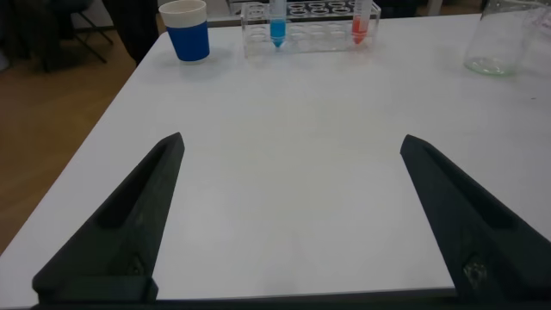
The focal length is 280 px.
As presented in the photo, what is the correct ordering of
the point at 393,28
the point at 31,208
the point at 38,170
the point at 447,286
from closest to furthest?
the point at 447,286 < the point at 393,28 < the point at 31,208 < the point at 38,170

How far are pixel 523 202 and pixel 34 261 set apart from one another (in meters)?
0.448

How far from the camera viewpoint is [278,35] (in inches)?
19.39

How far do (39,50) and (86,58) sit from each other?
31.6 centimetres

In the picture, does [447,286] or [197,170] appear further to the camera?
[197,170]

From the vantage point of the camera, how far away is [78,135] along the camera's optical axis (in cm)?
153.2

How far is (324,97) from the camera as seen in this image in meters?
0.405

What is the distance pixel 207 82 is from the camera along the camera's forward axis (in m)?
0.450

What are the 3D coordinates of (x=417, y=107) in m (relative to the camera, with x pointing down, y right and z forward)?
(-0.064, 0.201, 0.380)

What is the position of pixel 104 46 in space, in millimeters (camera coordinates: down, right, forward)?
(-944, -1463, 2434)

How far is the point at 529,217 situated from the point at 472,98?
0.201 metres

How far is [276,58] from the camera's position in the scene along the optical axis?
0.504 meters

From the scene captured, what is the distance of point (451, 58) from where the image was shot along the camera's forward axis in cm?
47.9

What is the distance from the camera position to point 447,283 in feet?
0.695

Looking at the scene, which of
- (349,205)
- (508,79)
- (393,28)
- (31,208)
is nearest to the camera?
(349,205)

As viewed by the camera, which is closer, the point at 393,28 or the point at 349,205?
the point at 349,205

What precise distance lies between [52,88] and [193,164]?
7.296 feet

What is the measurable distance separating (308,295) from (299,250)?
3.7 centimetres

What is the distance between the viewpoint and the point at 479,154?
1.017 ft

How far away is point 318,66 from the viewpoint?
1.558 feet

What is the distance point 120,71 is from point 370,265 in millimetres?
2310

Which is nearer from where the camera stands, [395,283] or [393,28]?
[395,283]

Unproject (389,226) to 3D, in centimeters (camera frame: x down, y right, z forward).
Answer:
(6.5, 10.7, 25.0)
